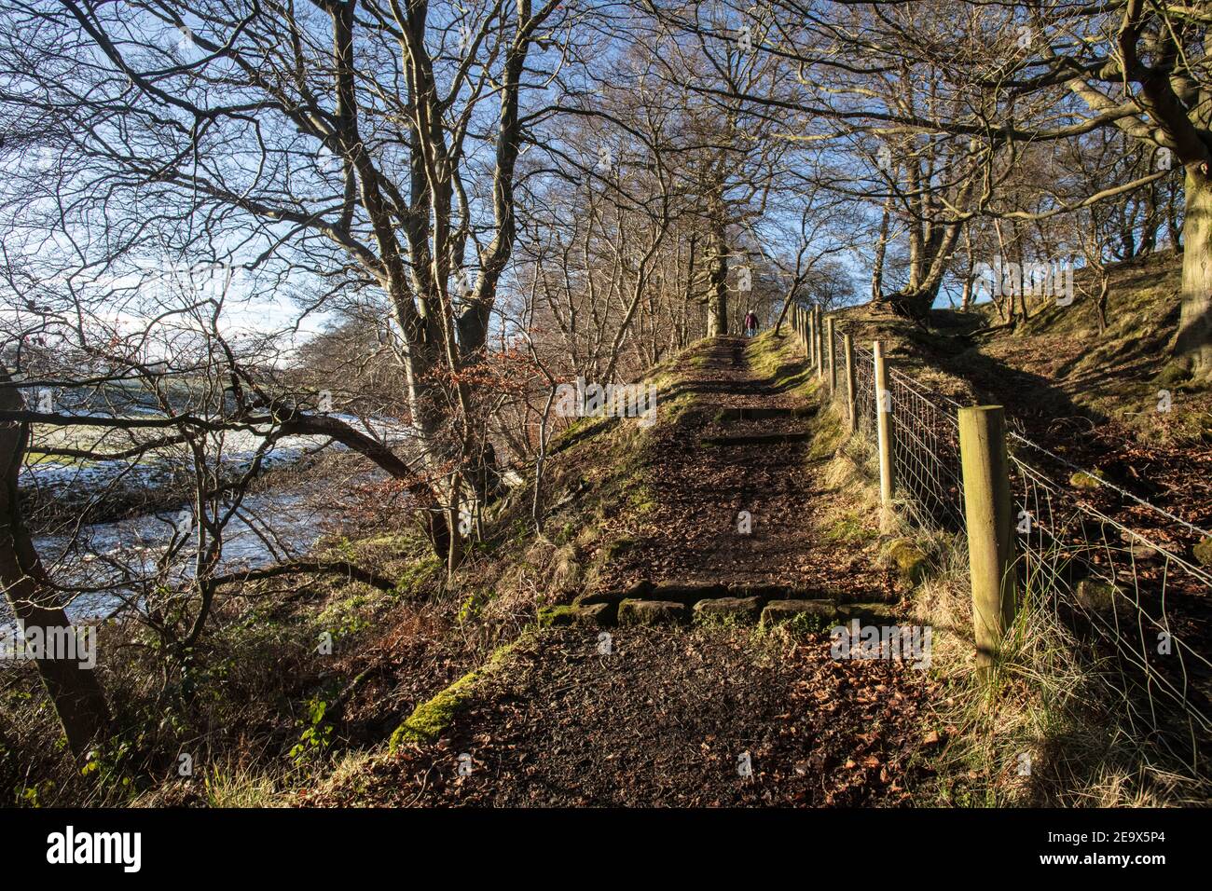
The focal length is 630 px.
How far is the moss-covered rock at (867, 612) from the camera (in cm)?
394.5
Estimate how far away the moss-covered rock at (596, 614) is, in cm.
448.8
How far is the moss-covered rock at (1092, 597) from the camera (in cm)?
333.0
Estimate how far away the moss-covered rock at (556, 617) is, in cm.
459.0
